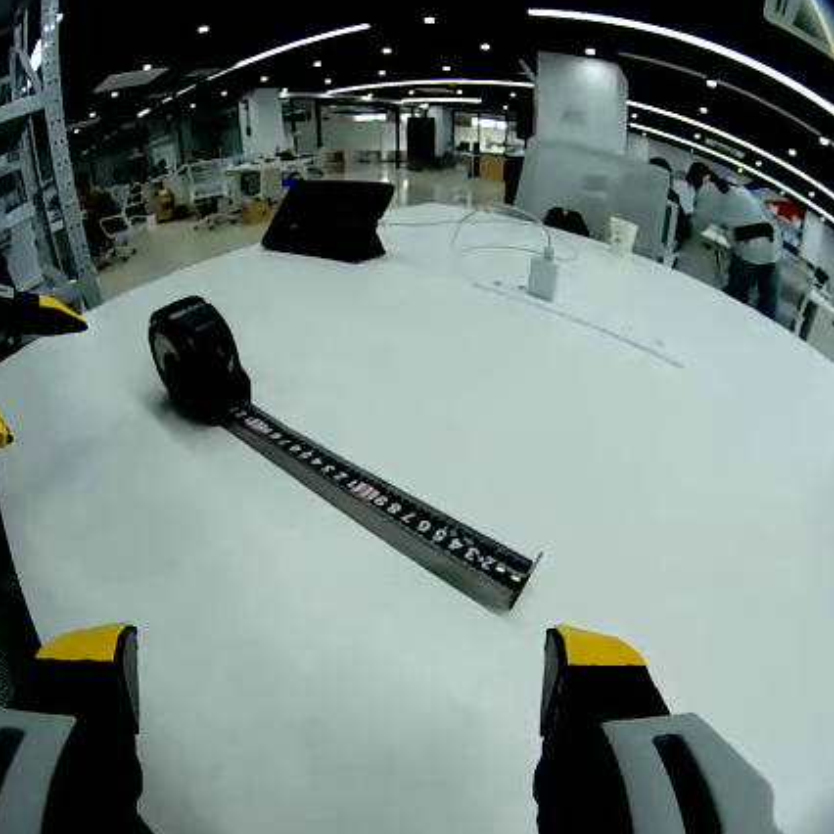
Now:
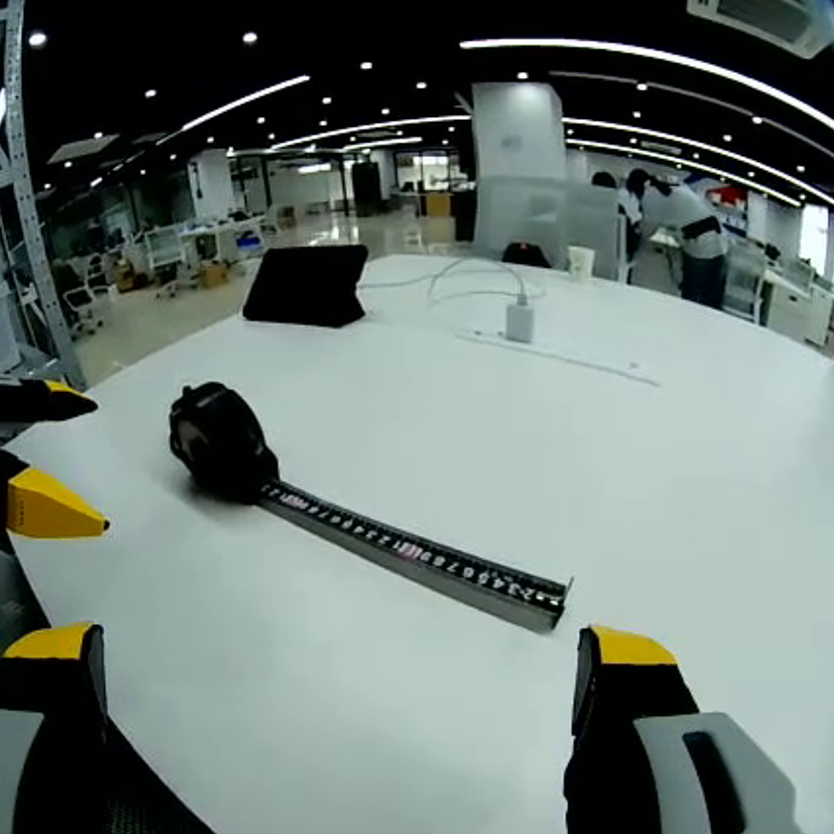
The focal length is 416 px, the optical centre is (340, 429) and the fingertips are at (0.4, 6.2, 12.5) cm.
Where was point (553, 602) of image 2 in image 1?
[514, 577]
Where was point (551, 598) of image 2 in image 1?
[513, 572]
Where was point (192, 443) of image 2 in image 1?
[166, 358]
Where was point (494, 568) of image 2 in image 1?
[454, 526]
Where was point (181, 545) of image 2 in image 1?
[141, 461]
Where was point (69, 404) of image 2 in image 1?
[59, 318]
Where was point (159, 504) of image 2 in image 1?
[131, 418]
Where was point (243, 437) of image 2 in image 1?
[213, 353]
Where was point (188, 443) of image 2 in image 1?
[163, 358]
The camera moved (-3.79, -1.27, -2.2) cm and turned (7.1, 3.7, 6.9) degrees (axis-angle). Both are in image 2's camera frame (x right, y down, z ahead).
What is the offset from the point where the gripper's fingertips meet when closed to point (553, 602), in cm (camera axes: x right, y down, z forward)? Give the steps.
Same point in image 1: (514, 577)
Lens distortion: too large to triangulate
Estimated depth ≈ 19.6 cm
Right of the camera ≈ 11.9 cm
Down from the camera ≈ 9.7 cm
From the fingertips = (right, down, depth) - fingertips = (11.9, 9.7, 19.6) - (0.4, 6.2, 12.5) = (11.5, 3.5, 7.1) cm
If I closed now, would that point be between the fingertips? no
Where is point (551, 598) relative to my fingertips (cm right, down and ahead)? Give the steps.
Same point in image 1: (513, 572)
Lens distortion: too large to triangulate
Estimated depth ≈ 19.8 cm
Right of the camera ≈ 11.8 cm
Down from the camera ≈ 9.5 cm
From the fingertips = (right, down, depth) - fingertips = (11.8, 9.5, 19.8) - (0.4, 6.2, 12.5) = (11.4, 3.3, 7.3) cm
If I closed now, would that point be between the fingertips? no
